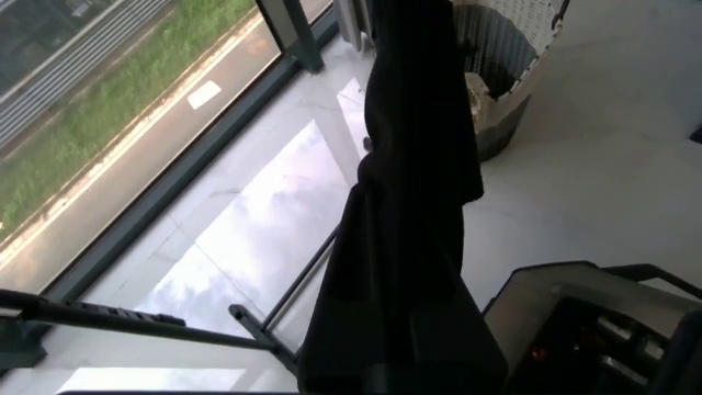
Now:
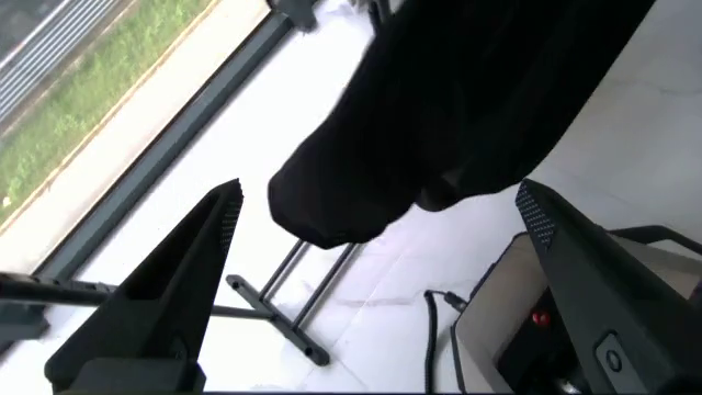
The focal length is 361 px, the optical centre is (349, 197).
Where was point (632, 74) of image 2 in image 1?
[614, 121]
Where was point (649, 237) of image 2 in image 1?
[641, 276]
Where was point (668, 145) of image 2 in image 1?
[650, 187]
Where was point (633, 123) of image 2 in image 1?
[618, 166]
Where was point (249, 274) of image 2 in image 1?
[251, 305]
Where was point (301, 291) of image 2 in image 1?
[302, 322]
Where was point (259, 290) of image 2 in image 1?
[261, 321]
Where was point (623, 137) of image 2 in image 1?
[610, 179]
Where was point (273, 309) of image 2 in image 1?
[276, 341]
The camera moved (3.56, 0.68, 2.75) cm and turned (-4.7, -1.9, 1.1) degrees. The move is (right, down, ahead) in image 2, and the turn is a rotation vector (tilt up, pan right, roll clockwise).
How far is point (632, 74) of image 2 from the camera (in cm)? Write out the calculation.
Match in image 1: (614, 121)
Lens distortion: small
Corrected for the turn = (614, 121) rotated by (4.7, 1.9, -1.1) degrees = (637, 82)
Shift in y = 82 − 74 = 8 px, too small to triangulate
Estimated depth ≈ 75.5 cm
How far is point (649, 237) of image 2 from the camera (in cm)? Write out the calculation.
Match in image 1: (641, 276)
Lens distortion: small
Corrected for the turn = (641, 276) rotated by (4.7, 1.9, -1.1) degrees = (658, 241)
Shift in x = 658 − 649 = 9 px, too small to triangulate
Estimated depth ≈ 60.9 cm
